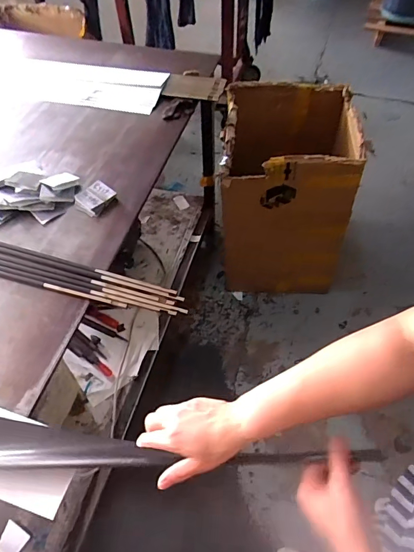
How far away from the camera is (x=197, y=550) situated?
1168 mm

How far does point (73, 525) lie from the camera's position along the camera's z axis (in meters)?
1.09

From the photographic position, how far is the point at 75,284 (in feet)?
2.50

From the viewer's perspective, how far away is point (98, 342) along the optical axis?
138.6cm

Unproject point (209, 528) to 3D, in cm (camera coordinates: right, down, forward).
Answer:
(0.7, 74.0, 118.8)

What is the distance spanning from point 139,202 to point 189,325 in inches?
31.69

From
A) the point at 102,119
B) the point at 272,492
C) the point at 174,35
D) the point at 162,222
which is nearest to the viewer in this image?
the point at 102,119

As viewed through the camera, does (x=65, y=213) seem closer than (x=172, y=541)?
Yes

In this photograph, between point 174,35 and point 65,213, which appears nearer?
point 65,213

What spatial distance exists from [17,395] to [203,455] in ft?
1.17

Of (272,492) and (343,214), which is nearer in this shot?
(272,492)

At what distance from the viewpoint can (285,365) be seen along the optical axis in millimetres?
1527

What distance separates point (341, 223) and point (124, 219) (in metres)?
0.83

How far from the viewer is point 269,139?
154.6cm

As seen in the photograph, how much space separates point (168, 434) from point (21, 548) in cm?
87.9

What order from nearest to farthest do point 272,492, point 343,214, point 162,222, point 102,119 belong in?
1. point 102,119
2. point 272,492
3. point 343,214
4. point 162,222

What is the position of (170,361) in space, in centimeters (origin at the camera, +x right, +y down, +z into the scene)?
(-12.4, 29.4, 138.7)

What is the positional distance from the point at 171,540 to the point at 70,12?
2.71m

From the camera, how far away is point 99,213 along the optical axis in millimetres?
878

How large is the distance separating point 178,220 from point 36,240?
0.94m

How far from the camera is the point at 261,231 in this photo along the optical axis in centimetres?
141.6

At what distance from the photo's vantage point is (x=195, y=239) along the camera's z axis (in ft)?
5.47

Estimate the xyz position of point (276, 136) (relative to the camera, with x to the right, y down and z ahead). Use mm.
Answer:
(267, -533, 1546)
